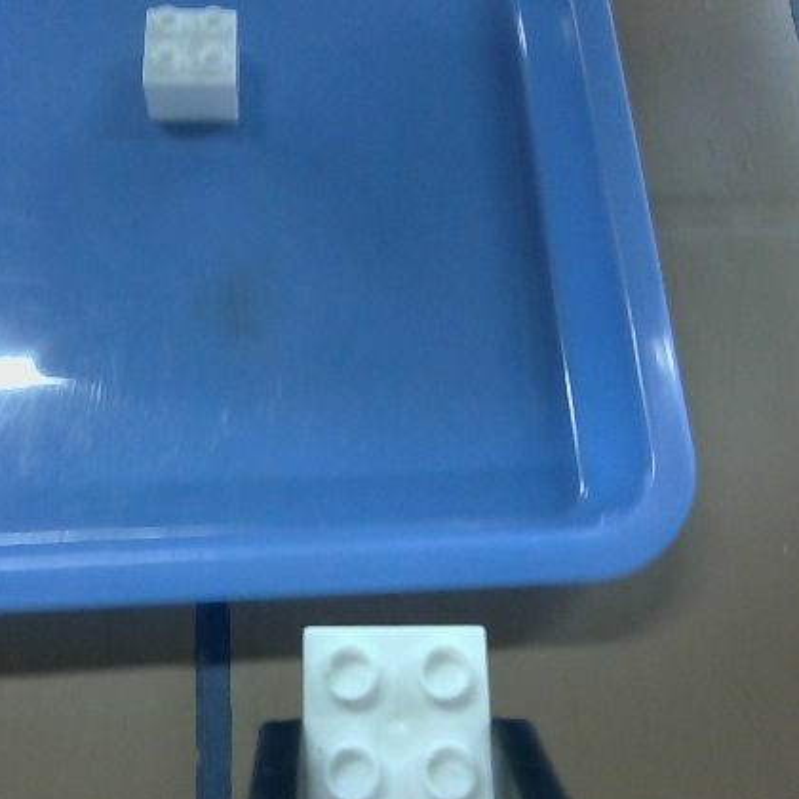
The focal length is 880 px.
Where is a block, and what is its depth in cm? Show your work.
Pixel: (396, 718)
Edge pixels: (303, 725), (489, 722)
Size in pixels = sqrt((489 - 303)^2 + (725 - 722)^2) = 186 px
Real size ≈ 3.2 cm
Depth = focal length * real size / size in pixels = 880 * 3.2 / 186 = 15.1 cm
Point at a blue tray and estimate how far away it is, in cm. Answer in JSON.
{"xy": [337, 343], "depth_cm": 29.8}
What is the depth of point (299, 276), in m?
0.305
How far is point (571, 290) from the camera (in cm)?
30.2
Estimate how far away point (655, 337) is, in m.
0.271
